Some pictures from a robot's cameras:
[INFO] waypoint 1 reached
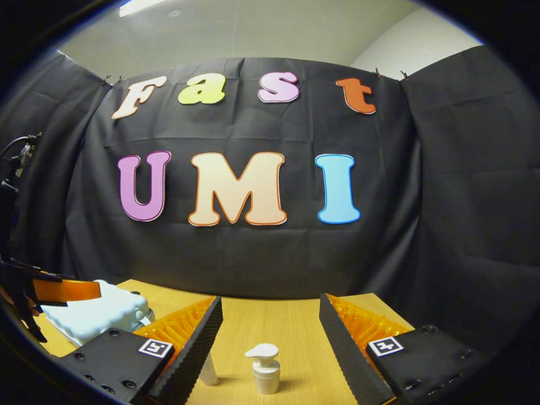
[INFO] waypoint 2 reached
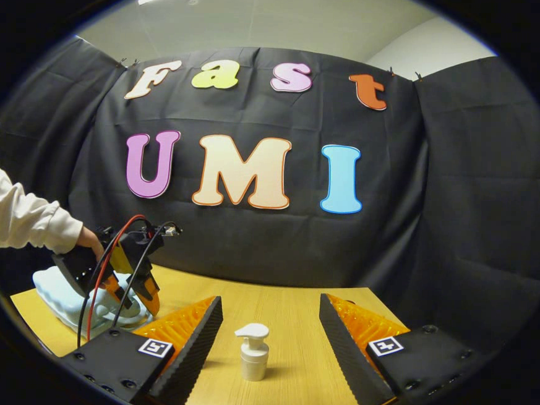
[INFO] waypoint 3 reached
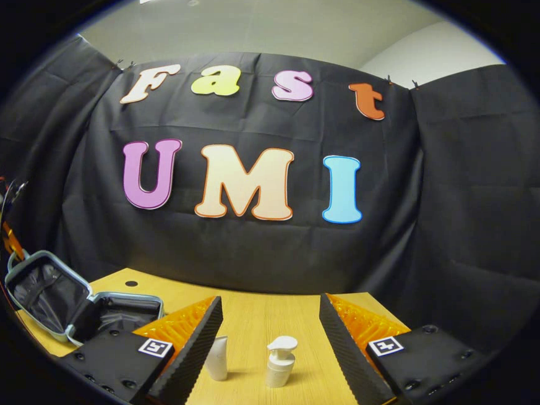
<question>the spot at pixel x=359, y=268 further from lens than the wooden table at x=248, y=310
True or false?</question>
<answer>true</answer>
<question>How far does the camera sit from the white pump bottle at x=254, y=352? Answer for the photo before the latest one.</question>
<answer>about 22.3 cm</answer>
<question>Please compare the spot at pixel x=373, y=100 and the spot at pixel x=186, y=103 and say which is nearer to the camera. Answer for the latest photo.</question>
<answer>the spot at pixel x=186, y=103</answer>
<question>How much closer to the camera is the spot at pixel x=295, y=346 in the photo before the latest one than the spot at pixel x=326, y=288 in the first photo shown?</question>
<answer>34.0 cm</answer>
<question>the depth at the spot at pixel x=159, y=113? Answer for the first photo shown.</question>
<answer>about 74.9 cm</answer>
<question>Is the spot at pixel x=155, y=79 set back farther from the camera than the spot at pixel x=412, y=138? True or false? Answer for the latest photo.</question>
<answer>false</answer>
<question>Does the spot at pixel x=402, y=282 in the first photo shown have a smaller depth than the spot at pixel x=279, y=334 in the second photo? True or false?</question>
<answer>false</answer>
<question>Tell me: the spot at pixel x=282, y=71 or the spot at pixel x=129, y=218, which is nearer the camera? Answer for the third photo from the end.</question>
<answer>the spot at pixel x=129, y=218</answer>
